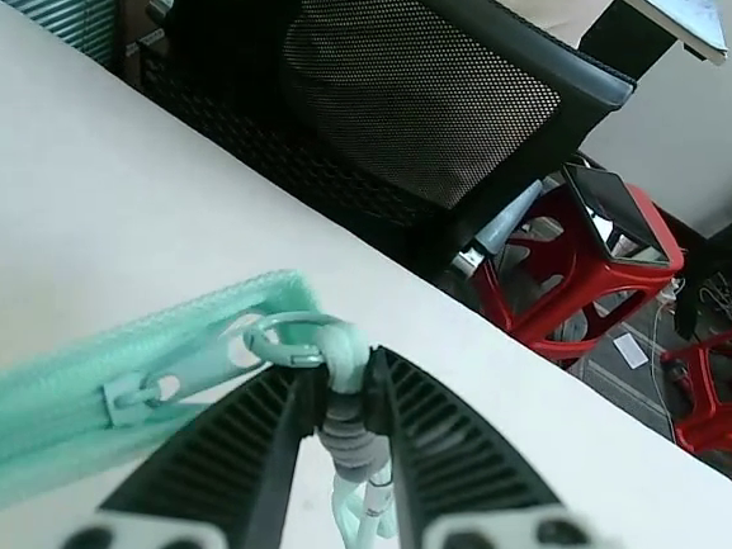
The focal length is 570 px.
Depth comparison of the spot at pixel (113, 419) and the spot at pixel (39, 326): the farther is the spot at pixel (39, 326).
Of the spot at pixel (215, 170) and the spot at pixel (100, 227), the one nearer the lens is the spot at pixel (100, 227).
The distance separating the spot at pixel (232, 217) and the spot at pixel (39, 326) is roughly 6.0 inches.
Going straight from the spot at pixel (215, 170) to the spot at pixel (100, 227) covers 4.0 inches.
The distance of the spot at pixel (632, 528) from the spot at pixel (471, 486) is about 16.8 inches.
